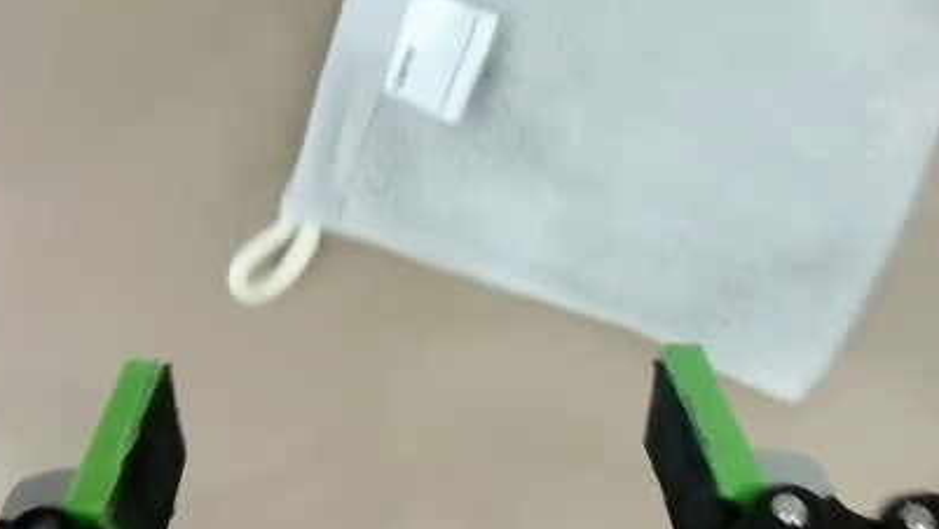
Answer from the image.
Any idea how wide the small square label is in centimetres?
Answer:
2.4cm.
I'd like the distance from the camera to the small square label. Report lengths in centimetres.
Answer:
23.5cm.
